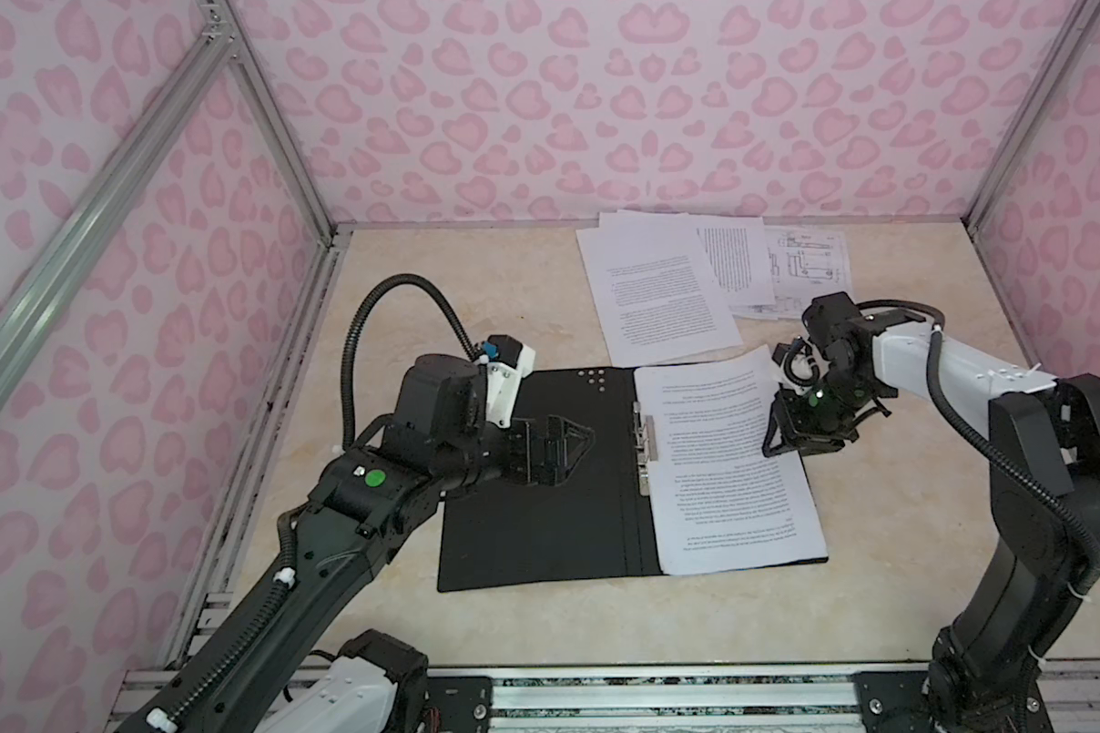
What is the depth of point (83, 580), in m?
0.724
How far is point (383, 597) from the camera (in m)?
0.834
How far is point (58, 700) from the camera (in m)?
0.686
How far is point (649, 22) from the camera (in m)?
0.985
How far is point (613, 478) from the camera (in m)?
0.913
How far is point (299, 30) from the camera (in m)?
0.981
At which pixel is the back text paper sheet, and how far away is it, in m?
(737, 247), 1.189 m
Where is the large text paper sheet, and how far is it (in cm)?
(658, 297), 112.1 cm
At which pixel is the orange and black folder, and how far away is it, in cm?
(594, 524), 88.4 cm
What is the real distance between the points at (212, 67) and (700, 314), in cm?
76.8
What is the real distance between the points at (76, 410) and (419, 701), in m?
0.474
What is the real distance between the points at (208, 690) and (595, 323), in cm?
73.3
